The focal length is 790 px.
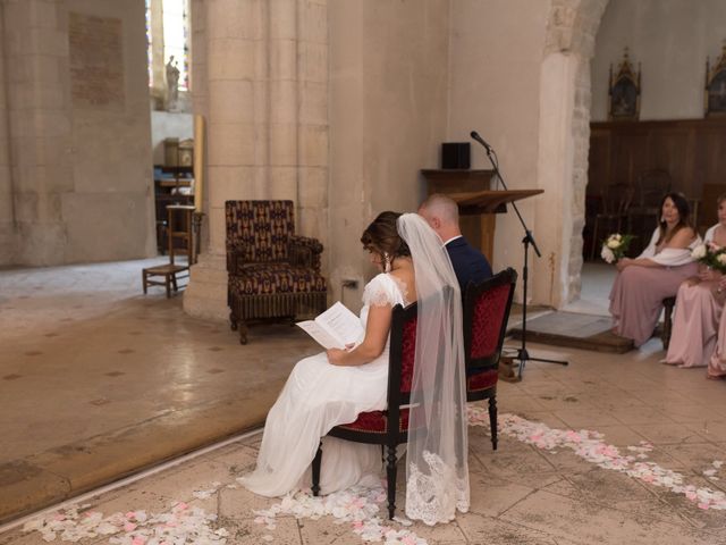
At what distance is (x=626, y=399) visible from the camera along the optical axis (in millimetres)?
4867

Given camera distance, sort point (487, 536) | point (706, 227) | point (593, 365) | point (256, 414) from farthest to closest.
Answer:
point (706, 227)
point (593, 365)
point (256, 414)
point (487, 536)

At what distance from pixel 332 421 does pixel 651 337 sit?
413 cm

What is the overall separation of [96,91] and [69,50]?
649 millimetres

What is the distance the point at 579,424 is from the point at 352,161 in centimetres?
359

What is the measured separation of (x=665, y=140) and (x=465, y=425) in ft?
31.6

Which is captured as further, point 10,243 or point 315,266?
point 10,243

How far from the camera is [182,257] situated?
38.7ft

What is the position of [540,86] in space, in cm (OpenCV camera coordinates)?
(169, -176, 749)

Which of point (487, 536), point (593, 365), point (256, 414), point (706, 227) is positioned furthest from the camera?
point (706, 227)

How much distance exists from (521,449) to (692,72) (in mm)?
9079

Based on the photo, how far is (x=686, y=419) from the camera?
4469 mm

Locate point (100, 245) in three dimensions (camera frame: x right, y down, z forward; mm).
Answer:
(-3747, -380, 11258)

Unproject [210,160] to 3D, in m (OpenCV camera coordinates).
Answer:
(-1.37, -1.01, 7.11)

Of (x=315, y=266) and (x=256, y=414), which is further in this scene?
(x=315, y=266)

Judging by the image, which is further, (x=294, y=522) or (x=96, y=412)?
(x=96, y=412)

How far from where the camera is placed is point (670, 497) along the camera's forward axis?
133 inches

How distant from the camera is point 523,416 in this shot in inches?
179

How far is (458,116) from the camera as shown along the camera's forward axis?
8.12 m

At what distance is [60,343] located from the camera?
20.0ft

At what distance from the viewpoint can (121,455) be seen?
371 centimetres

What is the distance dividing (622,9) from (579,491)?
397 inches

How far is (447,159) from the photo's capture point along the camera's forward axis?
7953 mm
